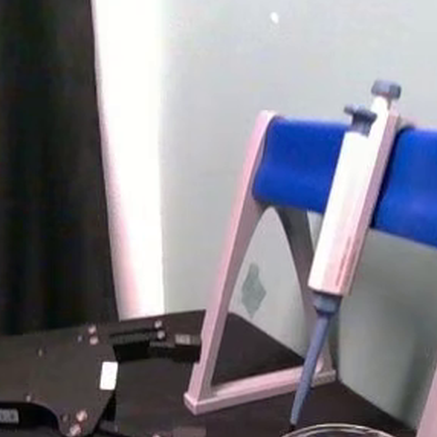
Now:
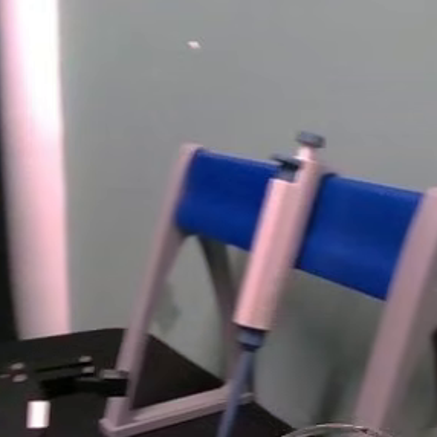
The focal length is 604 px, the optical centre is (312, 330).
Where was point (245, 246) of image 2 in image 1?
[320, 210]
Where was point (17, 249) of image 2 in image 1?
[116, 237]
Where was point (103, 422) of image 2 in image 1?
[186, 396]
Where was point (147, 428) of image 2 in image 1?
[229, 403]
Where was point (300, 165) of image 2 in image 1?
[374, 117]
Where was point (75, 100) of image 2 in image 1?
[167, 88]
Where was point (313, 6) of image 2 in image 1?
out of view
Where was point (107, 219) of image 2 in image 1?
[198, 203]
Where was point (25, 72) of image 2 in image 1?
[120, 64]
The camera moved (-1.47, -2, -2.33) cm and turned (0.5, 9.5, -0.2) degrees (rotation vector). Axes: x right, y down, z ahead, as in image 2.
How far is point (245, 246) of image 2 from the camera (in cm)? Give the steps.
Match in image 1: (320, 210)
Lens distortion: small
With the camera's turn undone = (320, 210) rotated by (-0.5, -9.5, 0.2) degrees = (220, 214)
Shift in y = 214 - 246 = -32 px
Pixels from centre = 214 - 330 = -116 px
Depth = (focal length * move down - pixels from centre * move ahead) / shift = (604 * (-2) - (-116) * (-2.33)) / (-32) = (-1208 - 270.28) / (-32) = -1478.28 / (-32) = 46.2 cm
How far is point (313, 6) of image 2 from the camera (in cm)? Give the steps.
Match in image 1: out of view, so can't triangulate
Depth ≈ 52.7 cm
